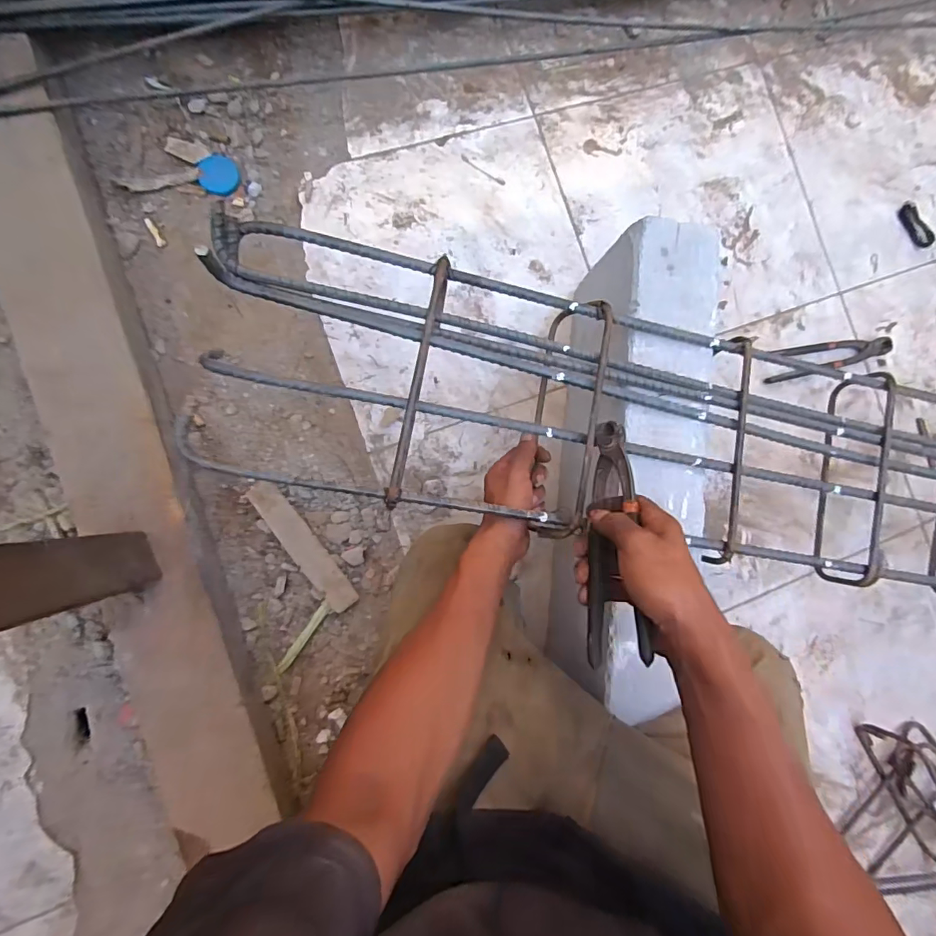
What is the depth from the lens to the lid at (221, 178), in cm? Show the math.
Opposite edges: (197, 176), (241, 176)
Actual span across the view ≈ 6.1 cm
Apparent span = 241 - 197 = 44 px
Focal length ≈ 490 px
Distance from the camera = focal length · actual span / apparent span = 490 · 6.1 / 44 = 67.9 cm
